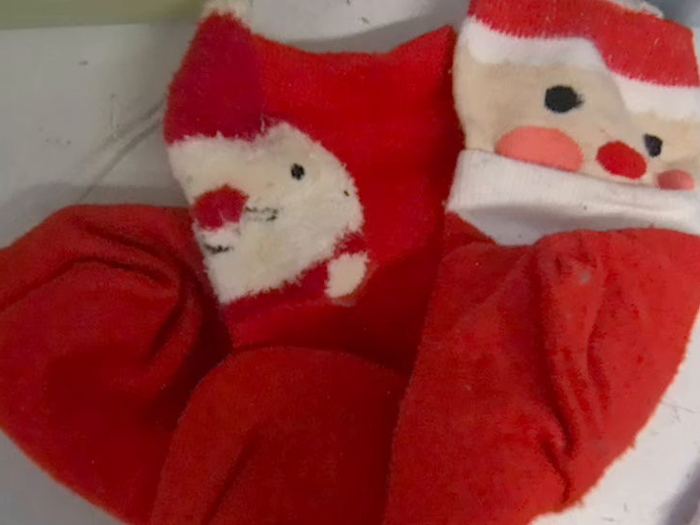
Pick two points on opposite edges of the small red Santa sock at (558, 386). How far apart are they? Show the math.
Physical size: about 4.7 cm
Edges: (417, 361), (656, 404)
Apparent size = sqrt((656 - 417)^2 + (404 - 361)^2) = 243 px
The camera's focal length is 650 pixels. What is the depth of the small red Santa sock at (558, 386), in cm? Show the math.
Depth = focal length * physical size / apparent size = 650 * 4.7 / 243 = 12.6 cm
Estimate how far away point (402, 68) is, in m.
0.152
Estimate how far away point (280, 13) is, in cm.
16.7
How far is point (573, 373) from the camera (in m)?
0.110
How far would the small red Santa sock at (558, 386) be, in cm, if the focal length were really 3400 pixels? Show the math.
Depth = focal length * physical size / apparent size = 3400 * 4.7 / 243 = 65.8 cm
